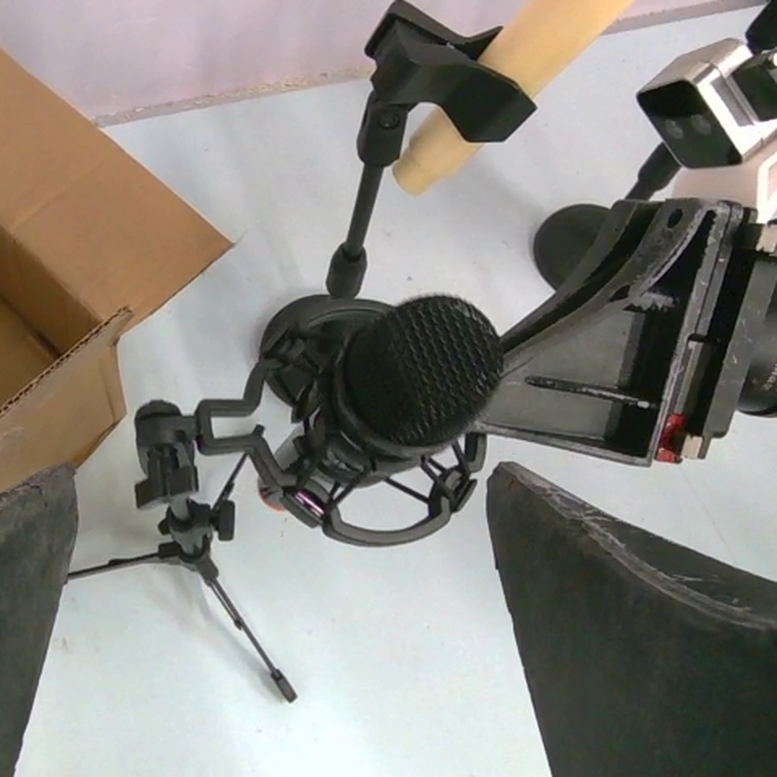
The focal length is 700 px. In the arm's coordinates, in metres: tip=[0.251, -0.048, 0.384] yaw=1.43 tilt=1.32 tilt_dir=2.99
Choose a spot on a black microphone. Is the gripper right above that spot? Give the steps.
Black microphone: pixel (390, 405)
Going straight down, the gripper lands at: (262, 648)
Error right in the image: about 0.036 m
Error up in the image: about 0.044 m
Image right, in the arm's axes = (cos(yaw), sin(yaw)) = (cos(1.43), sin(1.43)) = (0.140, 0.990)
Image up, in the arm's axes = (-sin(yaw), cos(yaw)) = (-0.990, 0.140)
Move = error right * image right + error up * image up = 0.036 * (0.140, 0.990) + 0.044 * (-0.990, 0.140) = (-0.039, 0.042) m
Target = tip + move = (0.251, -0.048) + (-0.039, 0.042) = (0.212, -0.006) m
Length of the move = sqrt((-0.039)^2 + 0.042^2) = 0.057 m
Lined up (within 0.02 m)? 0.057 >= 0.02, so no
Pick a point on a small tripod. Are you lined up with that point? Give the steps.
Small tripod: pixel (175, 554)
Going straight down, the gripper lands at: (262, 648)
Error right in the image: about -0.063 m
Error up in the image: about 0.062 m
Image right, in the arm's axes = (cos(yaw), sin(yaw)) = (cos(1.43), sin(1.43)) = (0.140, 0.990)
Image up, in the arm's axes = (-sin(yaw), cos(yaw)) = (-0.990, 0.140)
Move = error right * image right + error up * image up = -0.063 * (0.140, 0.990) + 0.062 * (-0.990, 0.140) = (-0.070, -0.054) m
Target = tip + move = (0.251, -0.048) + (-0.070, -0.054) = (0.181, -0.102) m
Length of the move = sqrt((-0.070)^2 + (-0.054)^2) = 0.088 m
Lined up (within 0.02 m)? 0.088 >= 0.02, so no
